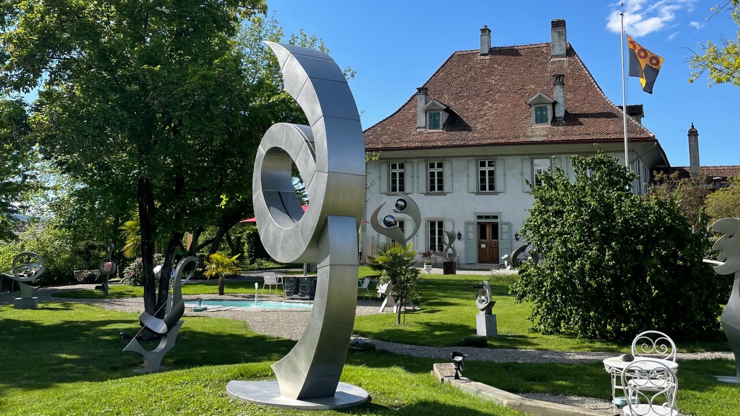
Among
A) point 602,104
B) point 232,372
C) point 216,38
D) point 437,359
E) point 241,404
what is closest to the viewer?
point 241,404

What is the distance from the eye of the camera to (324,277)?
234 inches

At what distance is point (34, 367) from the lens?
9.17 m

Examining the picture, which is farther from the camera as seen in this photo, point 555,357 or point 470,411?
point 555,357

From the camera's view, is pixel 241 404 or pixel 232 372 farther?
pixel 232 372

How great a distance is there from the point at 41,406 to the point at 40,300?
1458cm

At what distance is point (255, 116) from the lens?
12.9 m

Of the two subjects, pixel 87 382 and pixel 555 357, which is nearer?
pixel 87 382

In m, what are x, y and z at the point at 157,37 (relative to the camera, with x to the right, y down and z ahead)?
(-4.36, -3.51, 11.91)

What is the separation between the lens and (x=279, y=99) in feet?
47.0

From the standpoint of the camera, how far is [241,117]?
12.6m

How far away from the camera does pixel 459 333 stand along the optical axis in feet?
41.1

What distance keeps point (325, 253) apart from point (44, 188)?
1318 cm

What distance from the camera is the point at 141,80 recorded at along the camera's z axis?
38.1ft

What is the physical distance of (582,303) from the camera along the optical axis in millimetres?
11547

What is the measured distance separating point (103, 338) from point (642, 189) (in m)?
28.8

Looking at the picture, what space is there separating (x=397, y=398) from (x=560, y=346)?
5.36 m

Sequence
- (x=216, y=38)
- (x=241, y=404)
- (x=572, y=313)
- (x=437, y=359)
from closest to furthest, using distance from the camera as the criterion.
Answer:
(x=241, y=404) < (x=437, y=359) < (x=572, y=313) < (x=216, y=38)

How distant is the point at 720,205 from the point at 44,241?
31.8 m

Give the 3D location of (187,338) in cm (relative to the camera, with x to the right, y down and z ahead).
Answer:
(-372, 267, 1181)

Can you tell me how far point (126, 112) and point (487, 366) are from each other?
327 inches

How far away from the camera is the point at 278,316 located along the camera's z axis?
50.5 ft

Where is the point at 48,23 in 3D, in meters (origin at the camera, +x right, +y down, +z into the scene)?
(-6.44, -3.71, 11.64)
